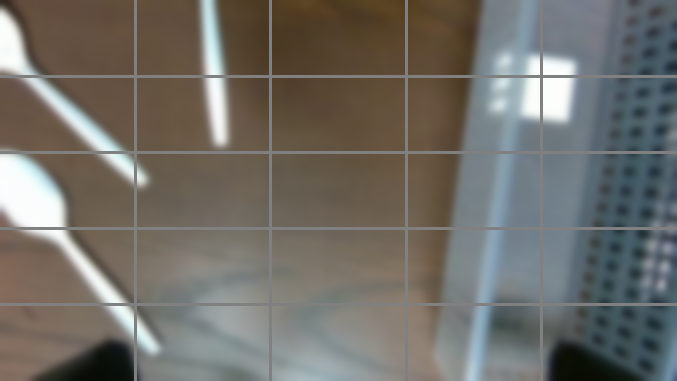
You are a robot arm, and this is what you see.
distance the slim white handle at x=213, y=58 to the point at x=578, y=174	28.2 centimeters
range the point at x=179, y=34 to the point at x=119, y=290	17.9 centimeters
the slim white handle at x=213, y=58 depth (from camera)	30.3 centimeters
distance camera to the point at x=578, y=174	34.1 centimeters
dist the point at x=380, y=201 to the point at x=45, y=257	23.3 centimeters
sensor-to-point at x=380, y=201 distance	32.3 centimeters
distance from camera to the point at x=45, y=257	29.5 centimeters
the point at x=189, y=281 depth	30.9 centimeters
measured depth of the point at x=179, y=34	29.9 centimeters
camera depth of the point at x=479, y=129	29.5 centimeters
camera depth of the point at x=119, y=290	30.3 centimeters
